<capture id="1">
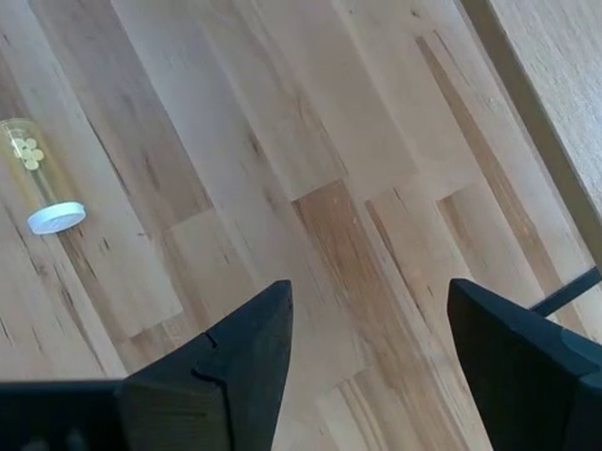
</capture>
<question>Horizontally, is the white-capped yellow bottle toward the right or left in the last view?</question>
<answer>Left</answer>
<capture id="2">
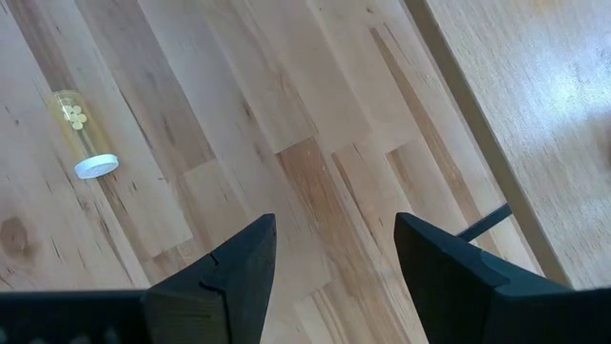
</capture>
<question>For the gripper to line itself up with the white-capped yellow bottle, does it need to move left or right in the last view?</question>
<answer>Left</answer>
